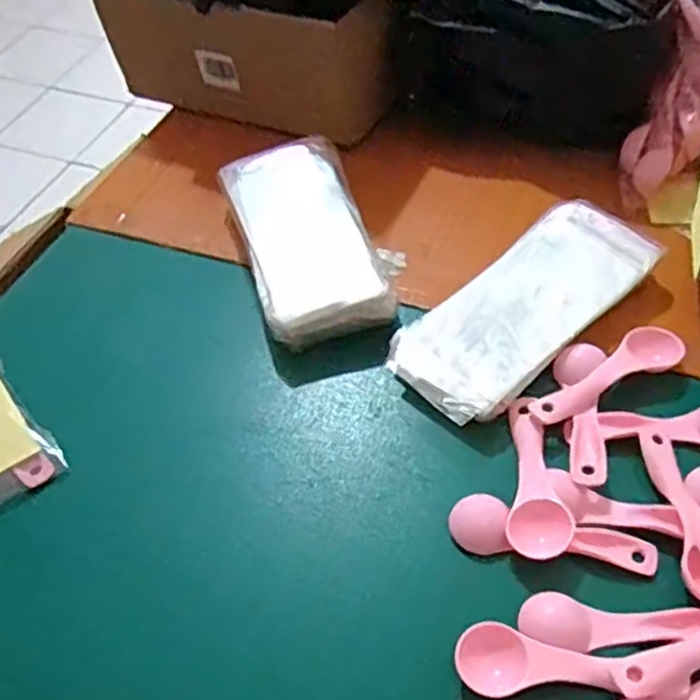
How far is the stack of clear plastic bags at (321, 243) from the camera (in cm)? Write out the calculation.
Edges: (286, 144), (347, 334)
Physical span parallel to the image plane ~ 14.9 cm
Apparent span = sqrt((347 - 286)**2 + (334 - 144)**2) = 200 px
Focal length ~ 710 px
Depth = focal length * physical span / apparent span = 710 * 14.9 / 200 = 52.9 cm
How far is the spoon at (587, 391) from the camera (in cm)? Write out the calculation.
Edges: (528, 412), (678, 336)
Physical span parallel to the image plane ~ 10.7 cm
Apparent span = sqrt((678 - 528)**2 + (412 - 336)**2) = 168 px
Depth = focal length * physical span / apparent span = 710 * 10.7 / 168 = 45.2 cm
